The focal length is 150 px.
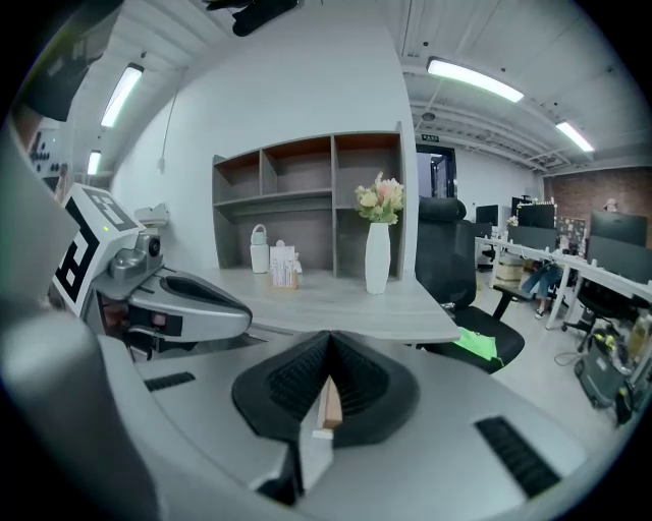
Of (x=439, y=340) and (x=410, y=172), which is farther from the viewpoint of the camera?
(x=410, y=172)

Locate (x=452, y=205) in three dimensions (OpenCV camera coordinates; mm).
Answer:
(801, -338, 812)

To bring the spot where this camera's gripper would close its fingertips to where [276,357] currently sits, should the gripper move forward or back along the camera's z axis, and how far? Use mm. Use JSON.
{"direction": "back", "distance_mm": 46}

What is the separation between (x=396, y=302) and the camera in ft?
1.308

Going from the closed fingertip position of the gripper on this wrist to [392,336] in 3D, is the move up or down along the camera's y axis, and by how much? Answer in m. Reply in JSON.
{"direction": "down", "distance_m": 0.104}

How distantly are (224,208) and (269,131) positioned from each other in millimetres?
460

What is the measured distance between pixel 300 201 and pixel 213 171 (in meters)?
0.497

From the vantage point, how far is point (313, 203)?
66.9cm

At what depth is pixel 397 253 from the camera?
571 millimetres

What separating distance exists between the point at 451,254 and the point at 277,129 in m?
1.221

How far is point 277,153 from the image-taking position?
59.1cm

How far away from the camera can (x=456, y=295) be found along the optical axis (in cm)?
79.8

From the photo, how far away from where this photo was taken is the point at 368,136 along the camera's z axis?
48.5 cm

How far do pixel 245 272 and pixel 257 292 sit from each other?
27.8 cm

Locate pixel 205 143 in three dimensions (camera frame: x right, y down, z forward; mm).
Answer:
(-823, -749, 707)

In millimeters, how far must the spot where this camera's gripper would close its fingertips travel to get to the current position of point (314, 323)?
241

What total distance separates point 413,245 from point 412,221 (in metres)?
0.108

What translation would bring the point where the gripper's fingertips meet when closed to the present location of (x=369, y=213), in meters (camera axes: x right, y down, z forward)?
(0.114, -0.171, 0.290)

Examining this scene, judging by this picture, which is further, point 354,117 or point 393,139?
point 354,117

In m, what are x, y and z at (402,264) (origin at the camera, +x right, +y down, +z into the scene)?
(0.275, 0.027, 0.543)

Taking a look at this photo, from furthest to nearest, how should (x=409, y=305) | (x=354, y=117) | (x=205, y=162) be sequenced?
(x=205, y=162) → (x=354, y=117) → (x=409, y=305)

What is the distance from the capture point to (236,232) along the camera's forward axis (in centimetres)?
79.0

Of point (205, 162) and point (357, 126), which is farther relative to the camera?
point (205, 162)

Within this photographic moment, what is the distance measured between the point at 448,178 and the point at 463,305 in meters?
3.473

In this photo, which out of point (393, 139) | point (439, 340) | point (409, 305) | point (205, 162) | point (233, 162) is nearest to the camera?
point (439, 340)

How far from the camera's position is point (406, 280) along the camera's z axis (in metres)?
0.556

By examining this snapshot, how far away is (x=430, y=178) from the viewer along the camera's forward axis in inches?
123.94
